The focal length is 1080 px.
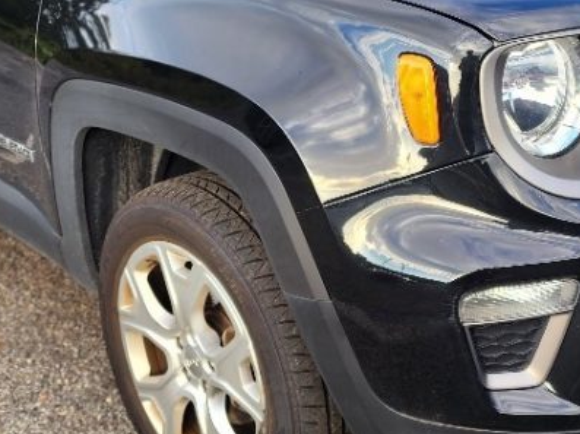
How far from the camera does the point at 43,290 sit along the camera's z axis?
3844 millimetres

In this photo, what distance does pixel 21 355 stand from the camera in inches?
133

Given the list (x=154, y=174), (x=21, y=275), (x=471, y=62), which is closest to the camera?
(x=471, y=62)

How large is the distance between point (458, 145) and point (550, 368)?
0.42 m

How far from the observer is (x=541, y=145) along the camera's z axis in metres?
1.86

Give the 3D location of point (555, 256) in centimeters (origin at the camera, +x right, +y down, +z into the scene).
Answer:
(44, 7, 177)

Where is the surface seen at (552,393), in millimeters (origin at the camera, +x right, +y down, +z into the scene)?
(458, 306, 1879)

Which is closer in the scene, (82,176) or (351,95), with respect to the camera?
(351,95)

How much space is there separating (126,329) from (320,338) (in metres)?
0.70

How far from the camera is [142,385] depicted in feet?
8.40

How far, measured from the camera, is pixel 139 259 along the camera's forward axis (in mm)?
2418

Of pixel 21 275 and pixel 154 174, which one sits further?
pixel 21 275

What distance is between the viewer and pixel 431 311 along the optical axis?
1.83 metres

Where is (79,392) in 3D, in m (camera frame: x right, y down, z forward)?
(-0.59, 0.49, 3.14)

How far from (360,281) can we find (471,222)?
226 millimetres

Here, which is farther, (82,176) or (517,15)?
(82,176)

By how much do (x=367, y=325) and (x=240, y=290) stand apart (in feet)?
1.03

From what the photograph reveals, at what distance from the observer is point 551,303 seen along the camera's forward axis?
5.93ft

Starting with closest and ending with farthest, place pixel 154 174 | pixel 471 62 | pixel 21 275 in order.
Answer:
pixel 471 62, pixel 154 174, pixel 21 275

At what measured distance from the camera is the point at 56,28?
2.58 metres

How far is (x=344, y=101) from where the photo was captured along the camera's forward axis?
75.0 inches

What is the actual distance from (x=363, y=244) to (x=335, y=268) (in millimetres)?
79

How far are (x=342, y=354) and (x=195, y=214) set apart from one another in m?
0.44
